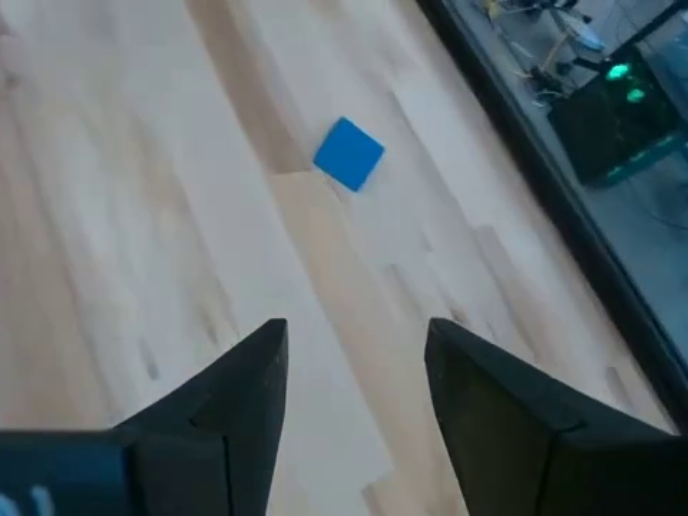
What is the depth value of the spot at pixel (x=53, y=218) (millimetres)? It's 168 millimetres away.
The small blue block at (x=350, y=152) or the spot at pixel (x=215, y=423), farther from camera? The small blue block at (x=350, y=152) is the farther one.
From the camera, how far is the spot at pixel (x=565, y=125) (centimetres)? 265.7 centimetres from the camera.
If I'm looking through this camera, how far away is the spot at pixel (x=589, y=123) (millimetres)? It's 2552 millimetres away.
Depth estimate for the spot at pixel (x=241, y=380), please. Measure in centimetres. 7.2 centimetres, roughly.
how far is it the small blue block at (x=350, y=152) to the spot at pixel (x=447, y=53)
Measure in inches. About 8.0 inches.
